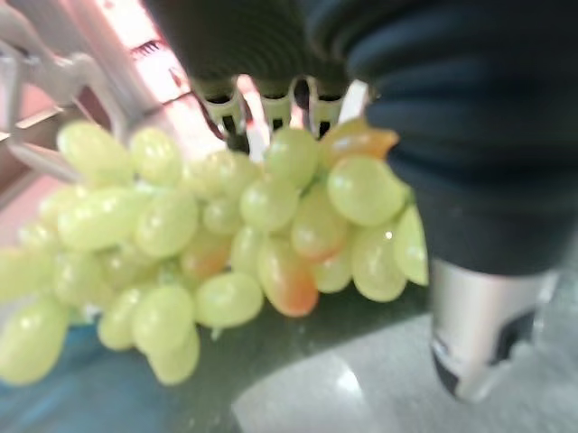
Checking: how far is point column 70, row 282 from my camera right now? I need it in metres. 0.098 metres
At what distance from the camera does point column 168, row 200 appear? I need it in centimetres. 9.6 centimetres
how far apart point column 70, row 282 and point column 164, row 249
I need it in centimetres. 3.5 centimetres
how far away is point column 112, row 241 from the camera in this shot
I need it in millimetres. 97 millimetres
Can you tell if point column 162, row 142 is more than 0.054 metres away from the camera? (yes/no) yes
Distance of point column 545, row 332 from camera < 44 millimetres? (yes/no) no
